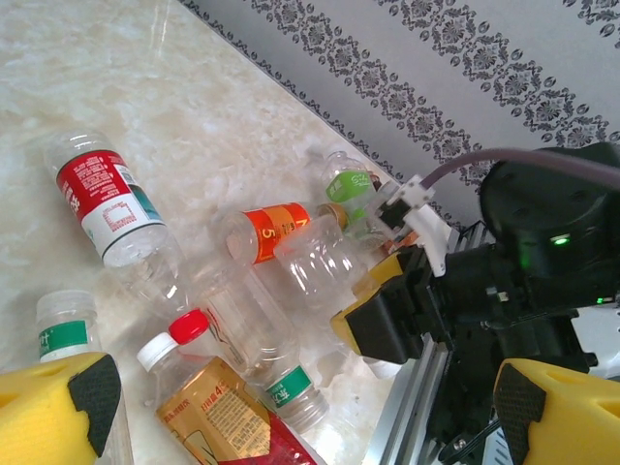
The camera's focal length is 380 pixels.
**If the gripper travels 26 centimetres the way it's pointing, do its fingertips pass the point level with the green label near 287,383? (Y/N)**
Y.

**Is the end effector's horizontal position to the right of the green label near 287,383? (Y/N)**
Y.

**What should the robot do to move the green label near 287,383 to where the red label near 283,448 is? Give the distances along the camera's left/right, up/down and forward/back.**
Left: 0.1 centimetres, down: 3.0 centimetres and back: 4.8 centimetres.

